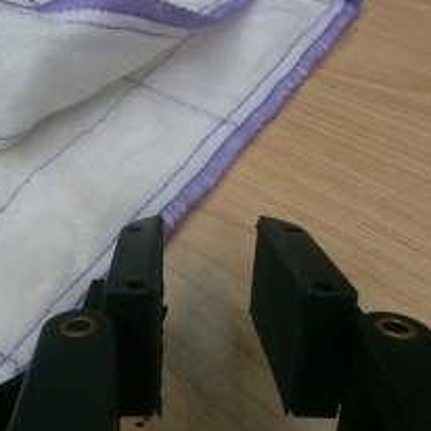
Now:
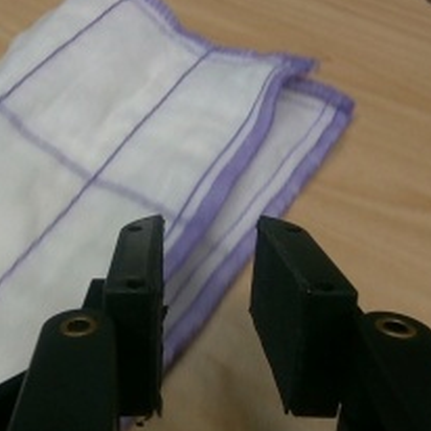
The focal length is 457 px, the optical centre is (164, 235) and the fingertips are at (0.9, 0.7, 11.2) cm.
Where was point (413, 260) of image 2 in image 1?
[420, 134]
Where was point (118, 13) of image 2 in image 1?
out of view
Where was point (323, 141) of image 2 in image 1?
[332, 28]
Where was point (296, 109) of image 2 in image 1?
[304, 1]
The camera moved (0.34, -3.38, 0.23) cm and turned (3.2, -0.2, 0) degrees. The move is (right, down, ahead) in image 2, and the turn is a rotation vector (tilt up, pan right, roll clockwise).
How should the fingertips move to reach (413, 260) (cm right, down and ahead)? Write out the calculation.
In image 1: (420, 134)
Lens distortion: small
Without the rotation = (420, 134) rotated by (-3.2, 0.2, 0) degrees = (419, 160)
Parallax in y = 160 - 260 = -100 px
Pixels from centre = 160 - 235 = -75 px
Depth = (focal length * move down - pixels from centre * move ahead) / parallax = (457 * (-3.38) - (-75) * 0.23) / (-100) = (-1544.66 - (-17.25)) / (-100) = -1527.41 / (-100) = 15.3 cm
Right of the camera = (x - centre x) * depth / focal length = (413 - 164) * 15.3 / 457 = 8.3 cm
Down from the camera = (y - centre y) * depth / focal length = (260 - 235) * 15.3 / 457 = 0.8 cm
Offset = (right, down, depth) - fingertips = (8.3, 0.8, 15.3) - (0.9, 0.7, 11.2) = (7.4, 0.1, 4.1) cm
Between the fingers? no
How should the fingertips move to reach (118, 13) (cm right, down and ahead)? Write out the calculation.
In image 1: out of view, so can't triangulate
Depth by eye: about 20.3 cm
Right of the camera = (x - centre x) * depth / focal length = (118 - 164) * 20.3 / 457 = -2.0 cm
Down from the camera = (y - centre y) * depth / focal length = (13 - 235) * 20.3 / 457 = -9.9 cm
Offset = (right, down, depth) - fingertips = (-2.0, -9.9, 20.3) - (0.9, 0.7, 11.2) = (-2.9, -10.6, 9.1) cm
Between the fingers? no
